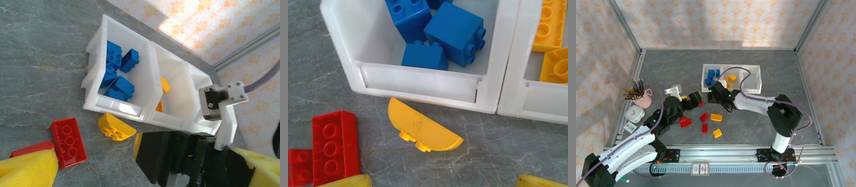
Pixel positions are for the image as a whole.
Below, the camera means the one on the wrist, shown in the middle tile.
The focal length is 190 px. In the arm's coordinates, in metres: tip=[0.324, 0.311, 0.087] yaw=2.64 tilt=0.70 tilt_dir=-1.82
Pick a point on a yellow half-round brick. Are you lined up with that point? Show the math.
Yellow half-round brick: pixel (424, 129)
Spot straight below the gripper: (460, 172)
Gap right in the picture ~ -0.023 m
Gap up in the picture ~ 0.033 m
Picture right, in the arm's axes = (cos(yaw), sin(yaw)) = (cos(2.64), sin(2.64)) = (-0.877, 0.481)
Picture up, in the arm's axes = (-sin(yaw), cos(yaw)) = (-0.481, -0.877)
Move = gap right * picture right + gap up * picture up = -0.023 * (-0.877, 0.481) + 0.033 * (-0.481, -0.877) = (0.004, -0.040) m
Target = tip + move = (0.324, 0.311) + (0.004, -0.040) = (0.328, 0.271) m
Length of the move = sqrt(0.004**2 + (-0.040)**2) = 0.040 m
Lined up (within 0.02 m)? 0.040 >= 0.02, so no
